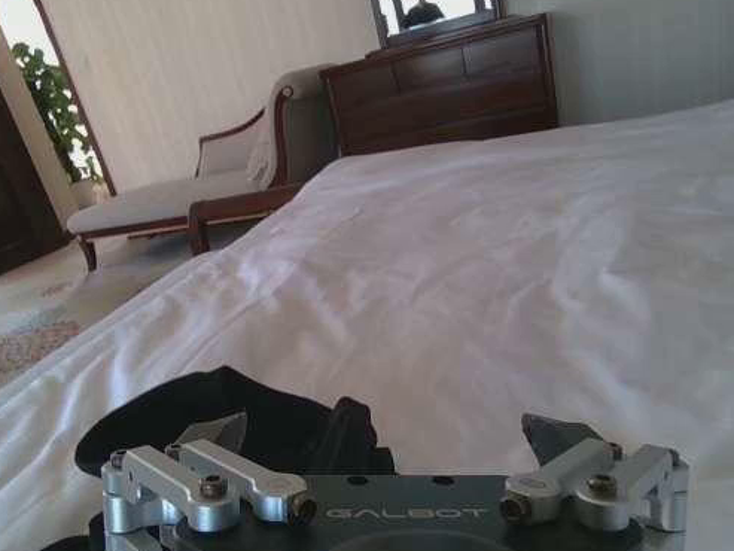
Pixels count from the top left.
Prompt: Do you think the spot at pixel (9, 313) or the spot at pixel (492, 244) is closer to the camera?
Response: spot at pixel (492, 244)

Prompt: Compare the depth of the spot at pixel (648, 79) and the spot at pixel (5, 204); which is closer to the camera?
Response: spot at pixel (648, 79)

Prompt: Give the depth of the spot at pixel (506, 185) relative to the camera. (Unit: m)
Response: 1.03

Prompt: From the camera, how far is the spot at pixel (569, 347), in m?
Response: 0.53

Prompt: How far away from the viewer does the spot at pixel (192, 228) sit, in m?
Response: 1.89

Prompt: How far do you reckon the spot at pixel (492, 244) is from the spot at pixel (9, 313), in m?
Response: 3.47

